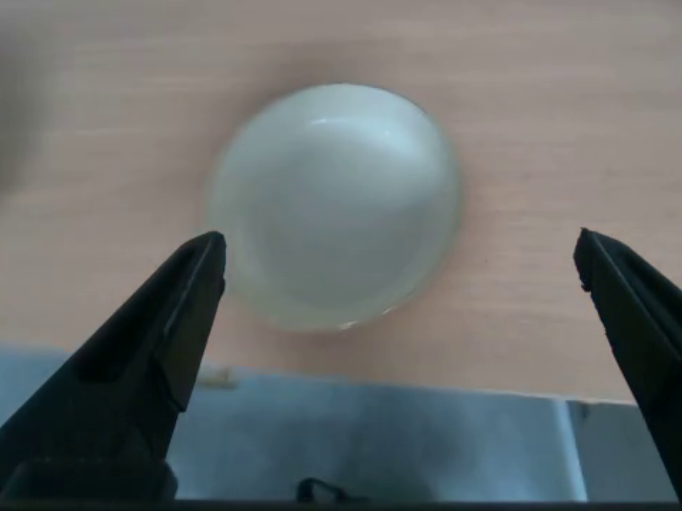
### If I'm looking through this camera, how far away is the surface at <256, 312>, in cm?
Its depth is about 23.4 centimeters.

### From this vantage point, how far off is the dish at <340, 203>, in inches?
It's 9.9 inches away.

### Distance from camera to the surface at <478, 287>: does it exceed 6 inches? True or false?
true

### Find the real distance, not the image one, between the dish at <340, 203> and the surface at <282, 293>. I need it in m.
About 0.056 meters.

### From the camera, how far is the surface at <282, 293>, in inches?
9.3 inches.

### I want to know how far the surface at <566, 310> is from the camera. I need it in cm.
Roughly 20.2 centimeters from the viewpoint.

